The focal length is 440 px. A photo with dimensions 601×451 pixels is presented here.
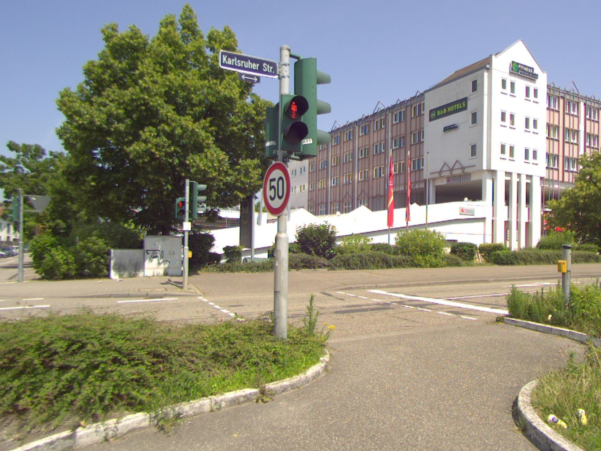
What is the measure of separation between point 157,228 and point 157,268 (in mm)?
1884

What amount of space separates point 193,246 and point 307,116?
15073mm

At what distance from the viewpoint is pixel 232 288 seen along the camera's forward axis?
1407 cm

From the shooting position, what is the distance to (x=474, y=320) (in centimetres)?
805

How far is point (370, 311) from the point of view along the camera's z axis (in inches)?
373

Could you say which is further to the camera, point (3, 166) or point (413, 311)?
point (3, 166)

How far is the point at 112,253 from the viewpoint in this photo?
16.6 metres

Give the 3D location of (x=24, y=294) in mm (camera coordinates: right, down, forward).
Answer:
(-8011, 1936, 13311)

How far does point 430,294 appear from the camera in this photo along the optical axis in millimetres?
12548

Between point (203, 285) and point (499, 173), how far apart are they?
32902 millimetres

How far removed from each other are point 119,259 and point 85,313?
7490 mm

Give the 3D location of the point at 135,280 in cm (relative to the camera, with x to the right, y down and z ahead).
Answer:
(-557, 181, 1527)

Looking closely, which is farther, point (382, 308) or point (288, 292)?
point (288, 292)

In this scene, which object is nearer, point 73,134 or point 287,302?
point 287,302

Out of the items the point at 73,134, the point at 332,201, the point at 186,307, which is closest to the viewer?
the point at 186,307

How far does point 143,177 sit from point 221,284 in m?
4.64

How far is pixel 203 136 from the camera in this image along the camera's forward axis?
15994mm

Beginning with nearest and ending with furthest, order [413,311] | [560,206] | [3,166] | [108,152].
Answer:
1. [413,311]
2. [108,152]
3. [560,206]
4. [3,166]

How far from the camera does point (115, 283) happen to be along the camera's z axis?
14.6 m

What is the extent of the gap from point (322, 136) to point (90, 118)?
1315cm

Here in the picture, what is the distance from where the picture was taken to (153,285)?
1402 cm

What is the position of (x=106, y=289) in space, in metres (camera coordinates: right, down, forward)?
(-5.71, 1.83, 13.32)

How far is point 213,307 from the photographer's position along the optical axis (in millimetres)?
10091
